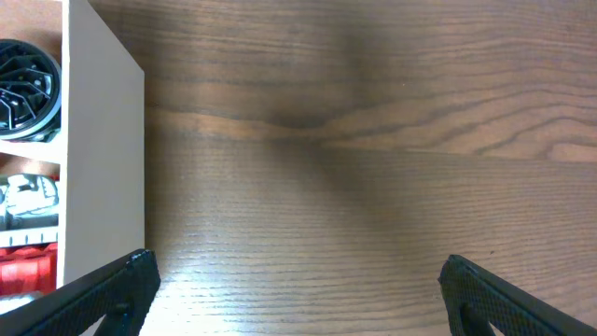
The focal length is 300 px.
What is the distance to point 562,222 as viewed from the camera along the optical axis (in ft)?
0.92

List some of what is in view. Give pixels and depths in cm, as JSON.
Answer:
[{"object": "box wall", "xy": [103, 160], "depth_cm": 15.8}]

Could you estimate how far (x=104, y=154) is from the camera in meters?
0.16

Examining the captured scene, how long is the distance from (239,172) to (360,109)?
0.12 meters

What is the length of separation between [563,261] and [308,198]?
24.6 cm

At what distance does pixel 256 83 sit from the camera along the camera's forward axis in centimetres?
25.0

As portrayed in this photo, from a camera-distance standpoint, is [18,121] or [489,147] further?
[489,147]

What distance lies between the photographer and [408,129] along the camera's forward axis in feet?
0.88

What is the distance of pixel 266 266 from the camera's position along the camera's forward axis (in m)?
0.23

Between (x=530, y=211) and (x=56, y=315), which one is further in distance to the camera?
(x=530, y=211)

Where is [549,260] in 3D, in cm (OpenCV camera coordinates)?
(23.2, 8.6, 27.4)

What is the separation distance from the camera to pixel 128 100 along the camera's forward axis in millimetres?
200

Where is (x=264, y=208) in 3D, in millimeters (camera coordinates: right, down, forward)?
(-25, 33, 239)

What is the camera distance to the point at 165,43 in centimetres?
24.2

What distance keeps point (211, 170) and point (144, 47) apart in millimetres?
112

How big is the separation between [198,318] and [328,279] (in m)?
0.10

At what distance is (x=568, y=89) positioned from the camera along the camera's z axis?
0.988ft
